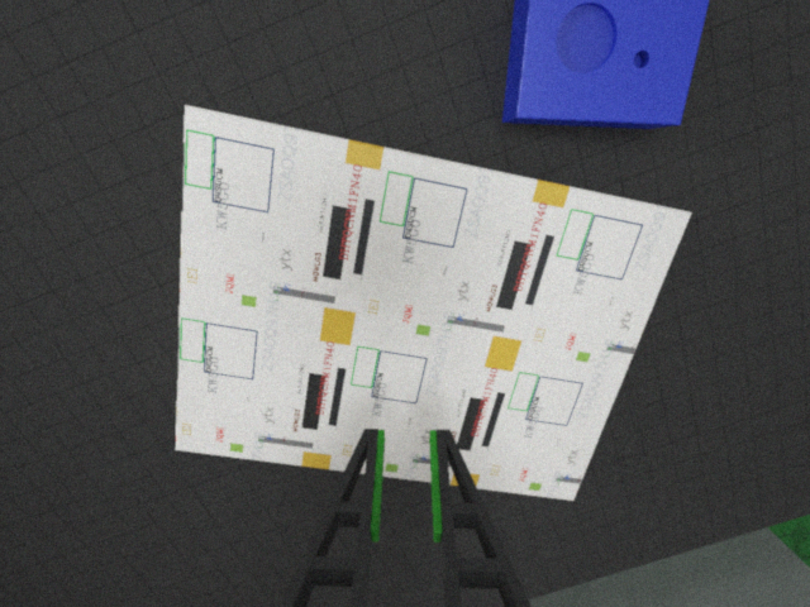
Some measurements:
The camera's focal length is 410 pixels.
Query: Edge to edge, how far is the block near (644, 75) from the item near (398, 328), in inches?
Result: 1.0 inches
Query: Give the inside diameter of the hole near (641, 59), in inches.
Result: 0.3 inches
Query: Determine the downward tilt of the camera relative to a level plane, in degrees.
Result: 71 deg
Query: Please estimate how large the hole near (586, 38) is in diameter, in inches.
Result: 1.1 inches
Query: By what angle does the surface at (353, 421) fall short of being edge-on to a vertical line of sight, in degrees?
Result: 90 deg
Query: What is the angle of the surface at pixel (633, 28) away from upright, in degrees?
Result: 90 deg
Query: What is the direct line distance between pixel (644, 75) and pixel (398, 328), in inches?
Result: 6.4 inches
